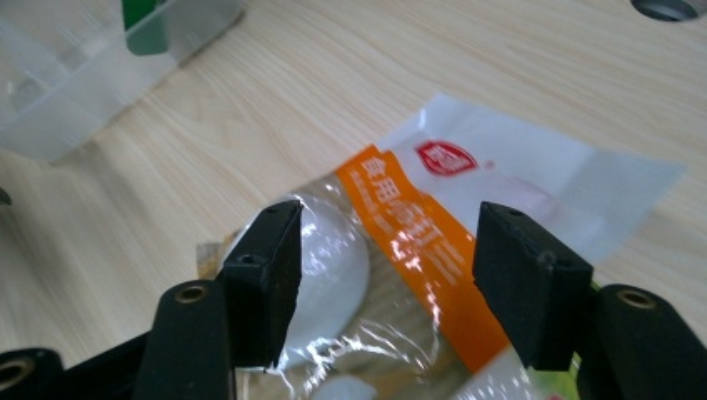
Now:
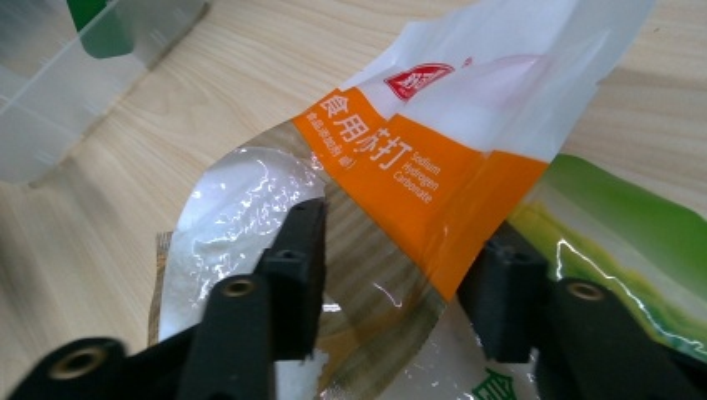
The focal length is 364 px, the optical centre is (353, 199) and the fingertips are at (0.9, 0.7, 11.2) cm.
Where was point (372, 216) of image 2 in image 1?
[408, 283]
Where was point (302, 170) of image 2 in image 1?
[344, 222]
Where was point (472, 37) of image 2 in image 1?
[495, 142]
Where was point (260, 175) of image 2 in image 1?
[309, 221]
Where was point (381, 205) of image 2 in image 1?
[414, 275]
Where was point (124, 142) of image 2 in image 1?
[153, 139]
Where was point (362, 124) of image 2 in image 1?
[395, 188]
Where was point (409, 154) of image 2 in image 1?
[439, 238]
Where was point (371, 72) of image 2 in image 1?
[402, 133]
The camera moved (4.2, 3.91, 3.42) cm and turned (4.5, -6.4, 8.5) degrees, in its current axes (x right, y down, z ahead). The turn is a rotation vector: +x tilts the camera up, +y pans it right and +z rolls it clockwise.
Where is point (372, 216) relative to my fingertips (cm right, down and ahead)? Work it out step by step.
Same point in image 1: (408, 283)
Lens distortion: small
Without the rotation = (408, 283) rotated by (-4.5, 6.4, -8.5) degrees = (467, 304)
Shift in x = 467 - 372 = 95 px
Pixels from centre = 467 - 353 = 114 px
Depth = (focal length * move right - pixels from centre * move ahead) / shift = (364 * 4.2 - 114 * 3.42) / 95 = (1528.8 - 389.88) / 95 = 1138.92 / 95 = 12.0 cm
Right of the camera = (x - centre x) * depth / focal length = (372 - 353) * 12.0 / 364 = 0.6 cm
Down from the camera = (y - centre y) * depth / focal length = (216 - 199) * 12.0 / 364 = 0.6 cm
Offset = (right, down, depth) - fingertips = (0.6, 0.6, 12.0) - (0.9, 0.7, 11.2) = (-0.3, -0.1, 0.8) cm
If I closed now, would that point be between the fingertips? maybe
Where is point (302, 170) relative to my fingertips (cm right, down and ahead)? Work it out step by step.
Same point in image 1: (344, 222)
Lens distortion: small
Without the rotation = (344, 222) rotated by (-4.5, 6.4, -8.5) degrees = (390, 249)
Shift in x = 390 - 302 = 88 px
Pixels from centre = 390 - 353 = 37 px
Depth = (focal length * move right - pixels from centre * move ahead) / shift = (364 * 4.2 - 37 * 3.42) / 88 = (1528.8 - 126.54) / 88 = 1402.26 / 88 = 15.9 cm
Right of the camera = (x - centre x) * depth / focal length = (302 - 353) * 15.9 / 364 = -2.2 cm
Down from the camera = (y - centre y) * depth / focal length = (170 - 199) * 15.9 / 364 = -1.3 cm
Offset = (right, down, depth) - fingertips = (-2.2, -1.3, 15.9) - (0.9, 0.7, 11.2) = (-3.1, -2.0, 4.7) cm
If I closed now, would that point be between the fingertips? no
